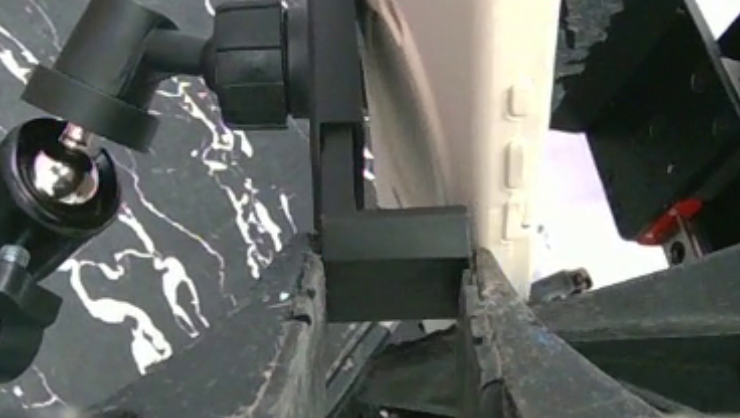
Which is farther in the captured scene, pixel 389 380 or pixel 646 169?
pixel 646 169

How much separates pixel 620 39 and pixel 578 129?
0.113 ft

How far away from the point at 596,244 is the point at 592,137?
1.857 ft

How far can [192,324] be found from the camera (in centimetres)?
47.4

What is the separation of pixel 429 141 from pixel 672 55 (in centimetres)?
9.9

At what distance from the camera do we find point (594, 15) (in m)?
0.208

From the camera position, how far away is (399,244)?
137mm

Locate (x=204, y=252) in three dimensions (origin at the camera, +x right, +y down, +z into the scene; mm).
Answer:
(-93, 24, 502)

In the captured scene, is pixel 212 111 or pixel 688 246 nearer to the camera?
pixel 688 246

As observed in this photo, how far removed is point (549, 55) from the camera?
0.114 m

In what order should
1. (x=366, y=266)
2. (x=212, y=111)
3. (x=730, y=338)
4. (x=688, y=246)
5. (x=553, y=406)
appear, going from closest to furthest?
(x=553, y=406)
(x=366, y=266)
(x=730, y=338)
(x=688, y=246)
(x=212, y=111)

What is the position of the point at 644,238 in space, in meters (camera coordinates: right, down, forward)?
(0.072, 0.007, 0.224)

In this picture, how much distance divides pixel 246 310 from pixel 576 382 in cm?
4.4

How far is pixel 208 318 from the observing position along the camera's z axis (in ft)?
1.587

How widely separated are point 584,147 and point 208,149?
35.9cm

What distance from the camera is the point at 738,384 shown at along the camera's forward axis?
0.547ft

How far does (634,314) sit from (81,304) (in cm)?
33.6

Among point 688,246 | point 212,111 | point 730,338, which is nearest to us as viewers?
point 730,338

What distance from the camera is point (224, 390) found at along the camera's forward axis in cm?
8.5

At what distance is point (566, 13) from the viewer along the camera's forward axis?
20.6 cm

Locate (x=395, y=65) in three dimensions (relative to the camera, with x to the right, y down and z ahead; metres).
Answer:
(0.005, -0.026, 0.153)

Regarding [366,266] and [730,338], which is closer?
[366,266]

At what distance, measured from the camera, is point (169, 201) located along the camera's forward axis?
498 millimetres
